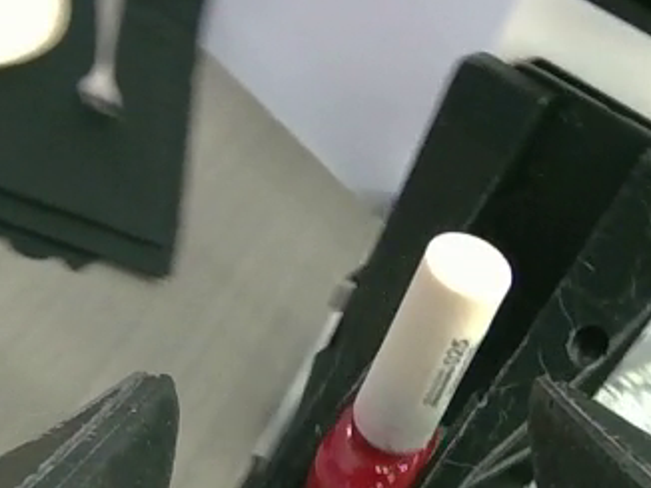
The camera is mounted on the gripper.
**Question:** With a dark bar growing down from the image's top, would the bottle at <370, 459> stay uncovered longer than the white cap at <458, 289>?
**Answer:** yes

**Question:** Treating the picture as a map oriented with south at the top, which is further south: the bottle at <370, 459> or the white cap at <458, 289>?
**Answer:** the white cap

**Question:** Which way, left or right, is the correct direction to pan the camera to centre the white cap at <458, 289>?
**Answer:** right

